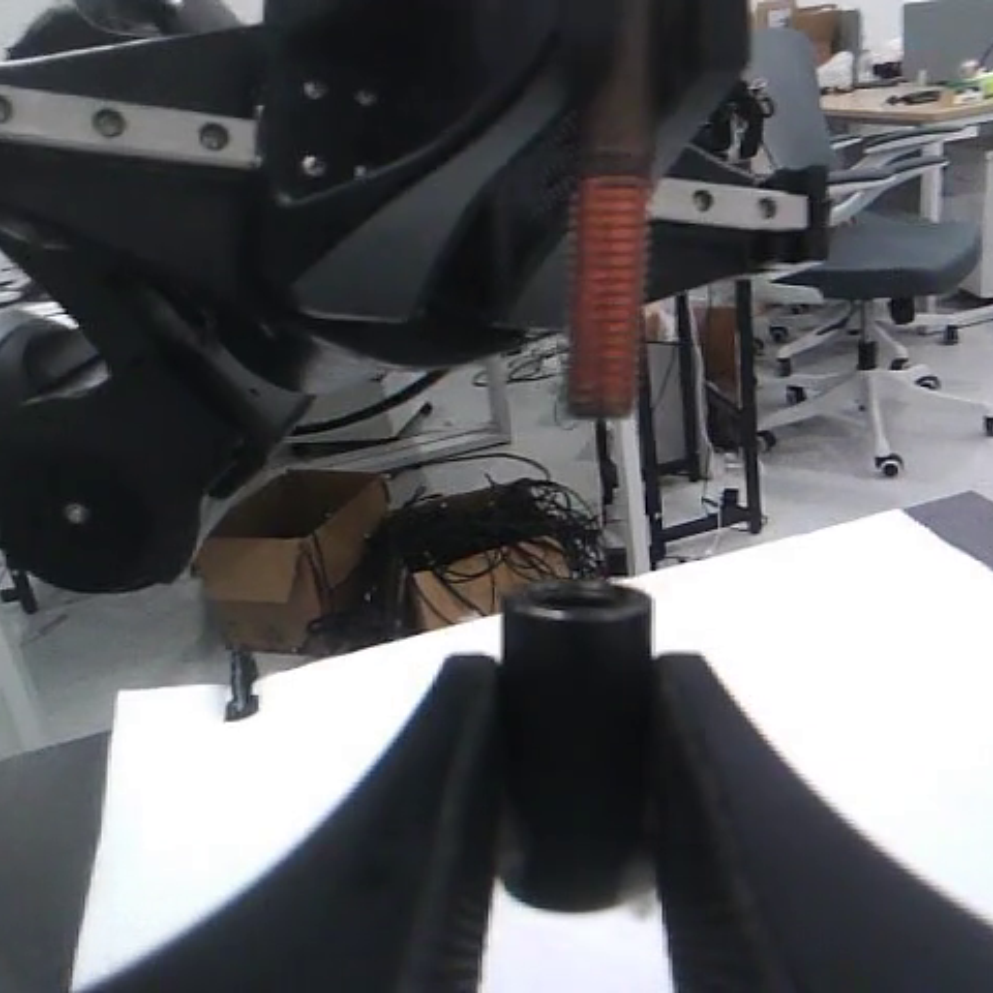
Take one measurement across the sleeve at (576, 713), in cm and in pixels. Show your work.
Physical size: about 3.5 cm
Endpoints: (576, 580), (576, 911)
Size in pixels = 911 - 580 = 331 px
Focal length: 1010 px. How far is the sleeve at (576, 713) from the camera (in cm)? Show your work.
Distance from the camera = focal length * physical size / size in pixels = 1010 * 3.5 / 331 = 10.7 cm
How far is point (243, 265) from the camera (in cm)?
16.7
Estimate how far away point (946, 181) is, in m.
3.491
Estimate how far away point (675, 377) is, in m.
2.528
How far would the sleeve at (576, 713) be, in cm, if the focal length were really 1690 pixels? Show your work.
Distance from the camera = focal length * physical size / size in pixels = 1690 * 3.5 / 331 = 17.9 cm
